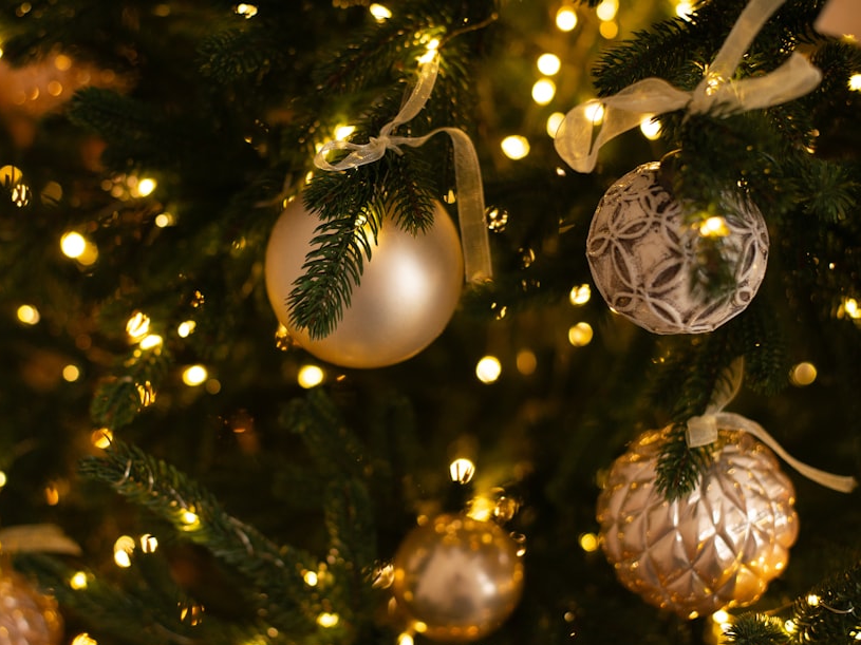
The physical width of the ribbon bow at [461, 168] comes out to 0.075 meters.
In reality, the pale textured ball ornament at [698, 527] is 0.082 meters wide.
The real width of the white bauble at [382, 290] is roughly 0.078 meters.
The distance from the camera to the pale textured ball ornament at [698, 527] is 0.469 meters.
